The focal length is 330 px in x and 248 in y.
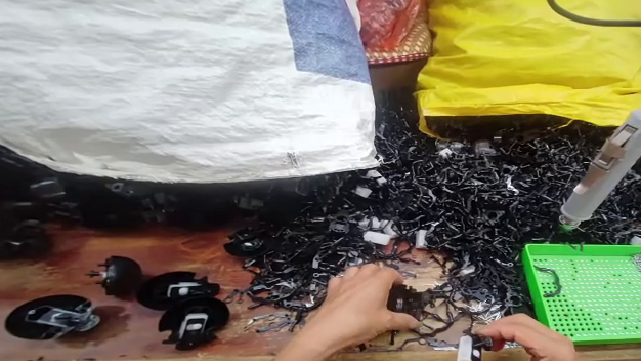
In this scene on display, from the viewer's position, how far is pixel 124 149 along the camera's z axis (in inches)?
15.57

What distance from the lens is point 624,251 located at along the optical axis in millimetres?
297

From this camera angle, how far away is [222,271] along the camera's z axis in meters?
0.415

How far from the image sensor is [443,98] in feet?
1.538

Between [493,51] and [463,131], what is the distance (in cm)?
15.0

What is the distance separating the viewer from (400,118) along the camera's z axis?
558mm

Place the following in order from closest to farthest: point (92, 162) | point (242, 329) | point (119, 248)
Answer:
point (242, 329)
point (92, 162)
point (119, 248)

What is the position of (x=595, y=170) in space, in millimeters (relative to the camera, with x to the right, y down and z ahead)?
(240, -20, 239)

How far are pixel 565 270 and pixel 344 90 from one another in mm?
385

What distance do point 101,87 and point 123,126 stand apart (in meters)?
0.045

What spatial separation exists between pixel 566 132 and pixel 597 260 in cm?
25.0

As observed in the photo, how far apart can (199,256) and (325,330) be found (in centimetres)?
24.3

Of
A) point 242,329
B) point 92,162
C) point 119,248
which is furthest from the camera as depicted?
point 119,248

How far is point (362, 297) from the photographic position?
0.851 ft

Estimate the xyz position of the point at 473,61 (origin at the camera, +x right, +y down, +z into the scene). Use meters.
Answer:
(0.218, -0.235, 0.477)

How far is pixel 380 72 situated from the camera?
0.639 m

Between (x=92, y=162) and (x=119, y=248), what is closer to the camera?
(x=92, y=162)

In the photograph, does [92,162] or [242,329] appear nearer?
[242,329]

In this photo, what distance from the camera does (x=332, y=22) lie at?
431 mm

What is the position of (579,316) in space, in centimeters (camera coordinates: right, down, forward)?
(25.8, 18.6, 25.1)

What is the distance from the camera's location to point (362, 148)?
0.390m

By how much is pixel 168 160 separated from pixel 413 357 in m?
0.336
